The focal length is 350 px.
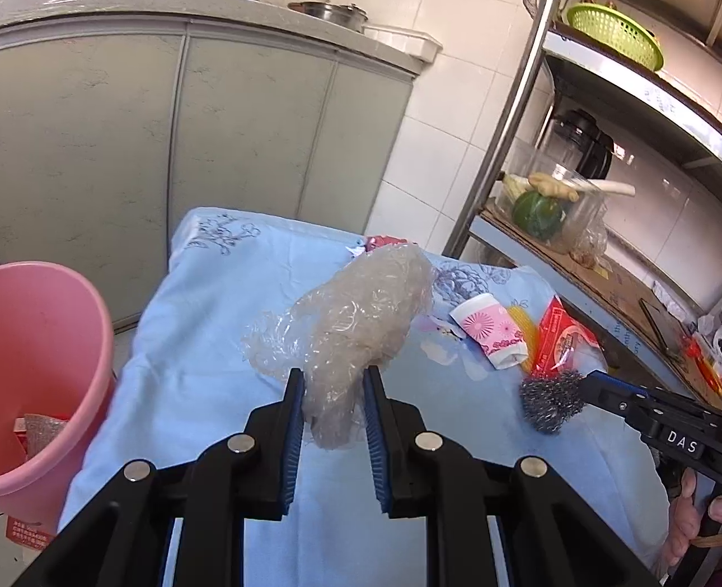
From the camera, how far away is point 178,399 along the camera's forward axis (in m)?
0.194

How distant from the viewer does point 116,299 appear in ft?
2.112

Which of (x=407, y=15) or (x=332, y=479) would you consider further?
(x=407, y=15)

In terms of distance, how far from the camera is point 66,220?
1.489 feet

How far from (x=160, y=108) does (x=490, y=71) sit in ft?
2.925

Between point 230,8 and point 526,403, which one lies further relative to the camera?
point 230,8

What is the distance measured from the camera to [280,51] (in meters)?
0.595

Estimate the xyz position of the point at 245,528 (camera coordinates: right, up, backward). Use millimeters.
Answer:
(-59, -127, -146)

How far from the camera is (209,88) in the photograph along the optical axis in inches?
21.17

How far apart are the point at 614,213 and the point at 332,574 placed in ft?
3.287

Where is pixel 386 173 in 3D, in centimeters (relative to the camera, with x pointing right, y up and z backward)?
(9.5, 42.8, -118.7)

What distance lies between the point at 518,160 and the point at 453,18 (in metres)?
0.672

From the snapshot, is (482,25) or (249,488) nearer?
(249,488)

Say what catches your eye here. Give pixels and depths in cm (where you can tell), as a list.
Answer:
- steel wool ball (551, 405): 25.9 cm
- blue tablecloth (204, 360): 22.5 cm
- crumpled clear plastic bag (355, 326)

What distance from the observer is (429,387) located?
27.8 cm

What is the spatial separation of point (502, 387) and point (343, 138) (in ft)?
2.749

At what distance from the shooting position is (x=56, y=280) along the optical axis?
0.221 m

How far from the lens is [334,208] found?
1.097 metres
